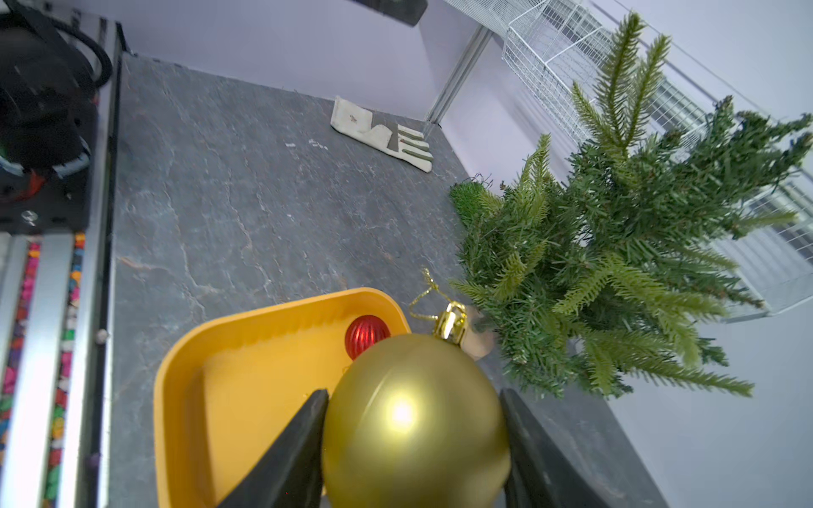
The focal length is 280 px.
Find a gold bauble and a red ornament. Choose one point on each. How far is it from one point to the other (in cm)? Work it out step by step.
Gold bauble: at (416, 434), depth: about 6.7 cm
Red ornament: at (368, 330), depth: about 34.8 cm
Gap in the image plane: about 7.4 cm
Depth gap = 34.8 - 6.7 = 28.1 cm
Distance = sqrt(gap in the image plane^2 + depth gap^2) = sqrt(7.4^2 + 28.1^2) = 29.1 cm
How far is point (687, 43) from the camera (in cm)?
45.2
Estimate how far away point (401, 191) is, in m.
0.624
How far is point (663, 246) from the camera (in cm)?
25.2
